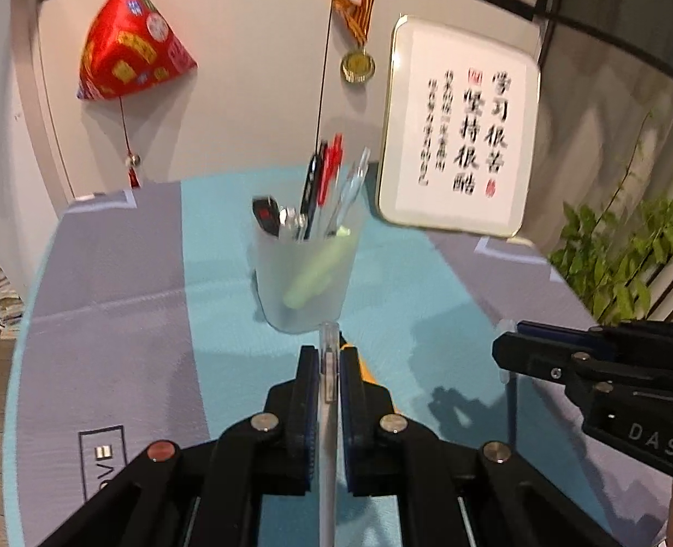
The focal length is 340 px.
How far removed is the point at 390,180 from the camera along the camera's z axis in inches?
13.74

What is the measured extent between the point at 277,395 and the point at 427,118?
330 millimetres

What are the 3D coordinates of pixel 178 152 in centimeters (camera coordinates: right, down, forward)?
(-29.6, -22.8, 55.2)

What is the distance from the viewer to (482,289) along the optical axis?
0.32m

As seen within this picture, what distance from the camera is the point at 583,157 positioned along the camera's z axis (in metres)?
0.63

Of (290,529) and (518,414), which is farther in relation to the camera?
(518,414)

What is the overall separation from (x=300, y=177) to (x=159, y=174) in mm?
339

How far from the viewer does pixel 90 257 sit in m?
0.28

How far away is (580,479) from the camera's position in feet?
0.57

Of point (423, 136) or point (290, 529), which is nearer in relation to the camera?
point (290, 529)

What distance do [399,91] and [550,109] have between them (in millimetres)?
686

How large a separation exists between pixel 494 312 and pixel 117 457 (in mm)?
336

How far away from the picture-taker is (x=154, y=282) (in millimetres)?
269

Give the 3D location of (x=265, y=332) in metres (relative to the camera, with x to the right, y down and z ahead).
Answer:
(-0.055, 0.046, 0.253)

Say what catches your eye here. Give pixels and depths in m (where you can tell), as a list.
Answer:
- clear-barrelled gel pen (328, 462)
- green plant (614, 255): 0.568 m
- frosted pen cup (304, 271): 0.208 m
- desk mat (233, 243): 0.317 m

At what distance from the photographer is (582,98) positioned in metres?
0.57

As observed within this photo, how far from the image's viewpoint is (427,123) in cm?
32.8

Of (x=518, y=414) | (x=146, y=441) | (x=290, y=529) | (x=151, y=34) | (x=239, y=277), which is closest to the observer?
(x=290, y=529)
